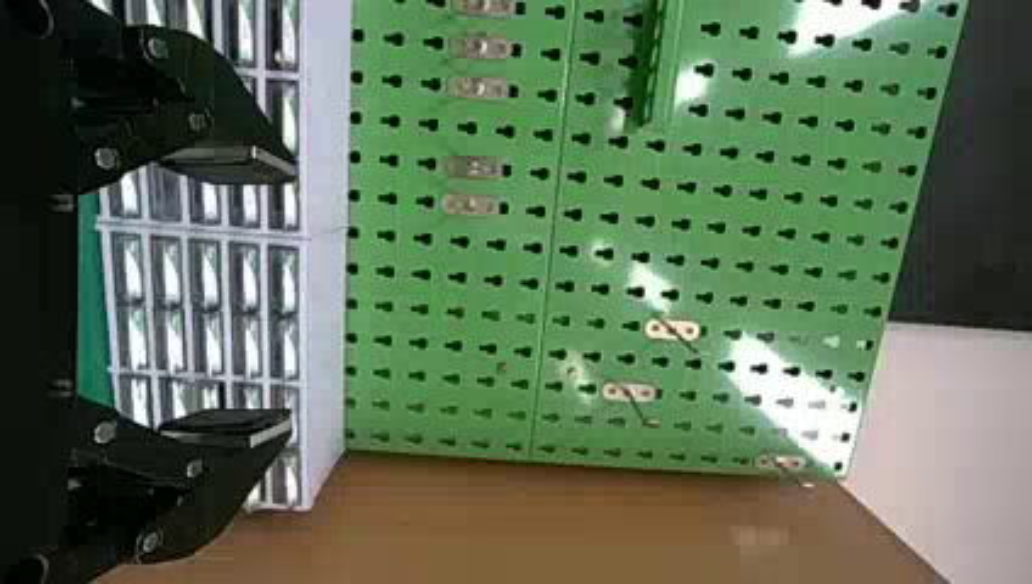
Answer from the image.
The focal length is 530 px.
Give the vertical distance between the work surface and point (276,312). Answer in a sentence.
It's 0.0 in up.
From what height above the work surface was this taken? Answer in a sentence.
It's 24.9 in up.
